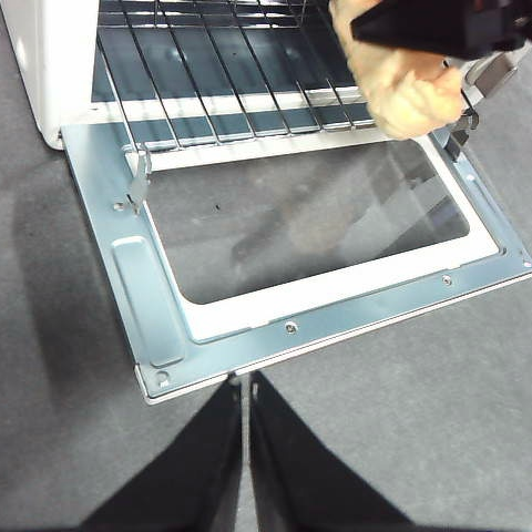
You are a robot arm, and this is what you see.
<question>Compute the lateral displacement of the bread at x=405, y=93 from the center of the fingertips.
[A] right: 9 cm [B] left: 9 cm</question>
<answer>[A]</answer>
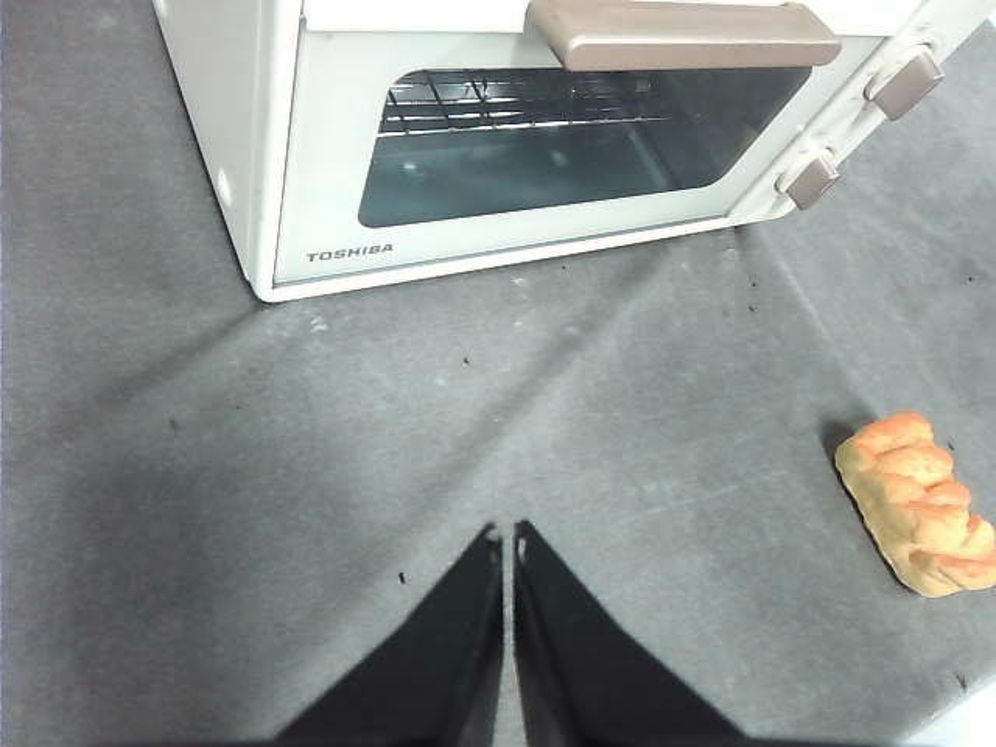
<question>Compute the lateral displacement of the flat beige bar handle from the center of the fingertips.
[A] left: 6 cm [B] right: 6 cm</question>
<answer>[B]</answer>
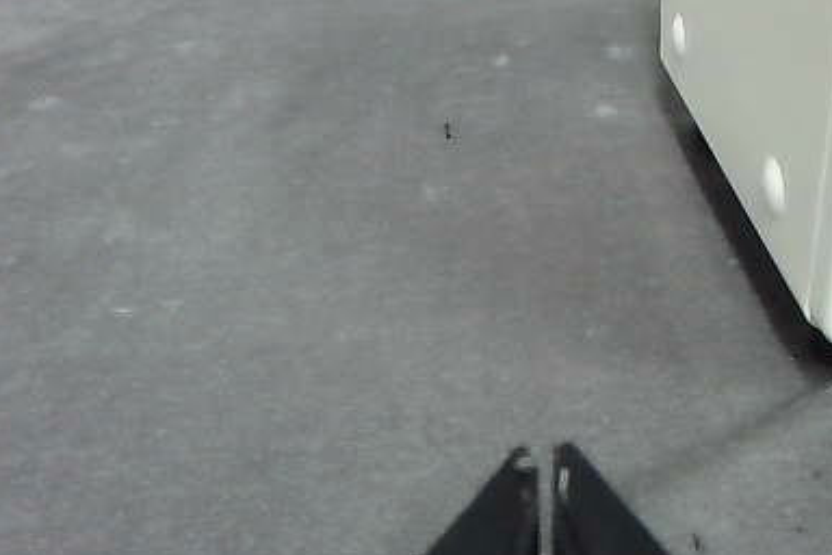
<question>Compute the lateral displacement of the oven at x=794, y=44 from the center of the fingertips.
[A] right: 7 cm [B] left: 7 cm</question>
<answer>[A]</answer>
